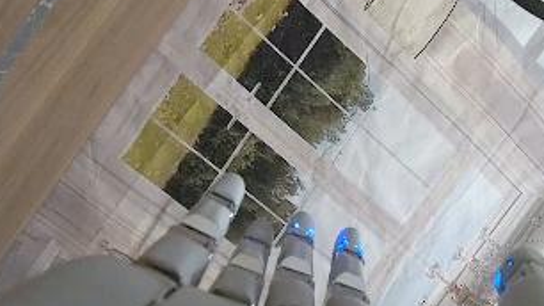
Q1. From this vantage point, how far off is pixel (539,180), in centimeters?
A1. Roughly 64.1 cm from the viewpoint.

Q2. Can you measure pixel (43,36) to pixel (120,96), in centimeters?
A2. Close to 23.4 cm.

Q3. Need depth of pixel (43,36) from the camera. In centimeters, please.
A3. I'd estimate 41.2 cm.

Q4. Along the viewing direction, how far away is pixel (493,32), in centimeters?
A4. It's 63.2 cm away.

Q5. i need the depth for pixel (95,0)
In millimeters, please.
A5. That's 444 mm.

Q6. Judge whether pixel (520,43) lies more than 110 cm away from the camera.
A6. No

